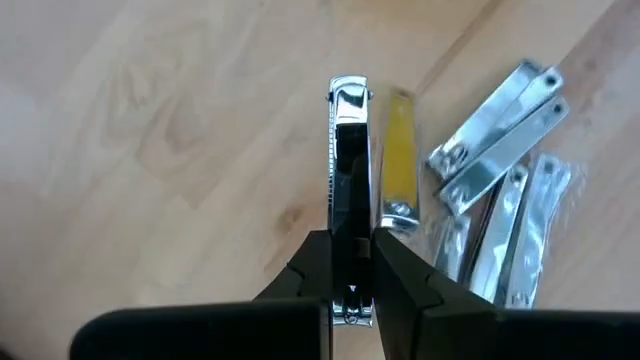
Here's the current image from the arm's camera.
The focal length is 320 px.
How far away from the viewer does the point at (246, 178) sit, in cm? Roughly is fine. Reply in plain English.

Estimated at 17 cm.

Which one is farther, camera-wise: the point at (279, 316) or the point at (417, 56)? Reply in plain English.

It's the point at (417, 56).

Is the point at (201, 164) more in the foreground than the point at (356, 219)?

No.

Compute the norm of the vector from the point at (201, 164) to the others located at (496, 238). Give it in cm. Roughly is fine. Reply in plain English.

Somewhere around 15 cm.

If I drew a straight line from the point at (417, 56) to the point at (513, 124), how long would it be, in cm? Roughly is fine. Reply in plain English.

Roughly 6 cm.

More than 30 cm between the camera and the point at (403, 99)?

No.

